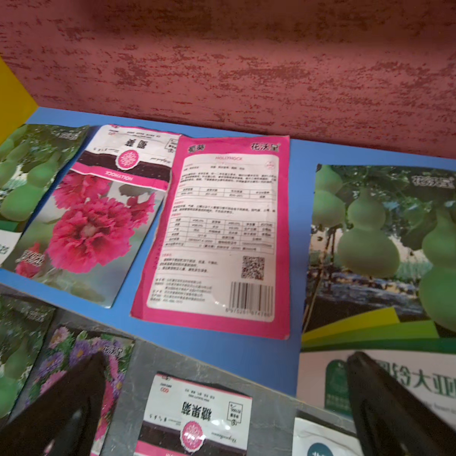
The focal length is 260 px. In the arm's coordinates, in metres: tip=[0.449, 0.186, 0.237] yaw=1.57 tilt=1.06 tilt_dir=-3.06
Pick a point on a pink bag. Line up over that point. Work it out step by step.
Pink bag: pixel (216, 236)
Where the gripper would land: (250, 393)
Gap right in the picture ≈ -0.015 m
Gap up in the picture ≈ 0.095 m
Picture right, in the arm's axes = (cos(yaw), sin(yaw)) = (cos(1.57), sin(1.57)) = (0.001, 1.000)
Picture up, in the arm's axes = (-sin(yaw), cos(yaw)) = (-1.000, 0.001)
Move = gap right × picture right + gap up × picture up = -0.015 × (0.001, 1.000) + 0.095 × (-1.000, 0.001) = (-0.095, -0.015) m
Target = tip + move = (0.449, 0.186) + (-0.095, -0.015) = (0.354, 0.171) m
Length of the move = √((-0.095)² + (-0.015)²) = 0.096 m
Lined up before the move (within 0.02 m)? 0.096 ≥ 0.02, so no
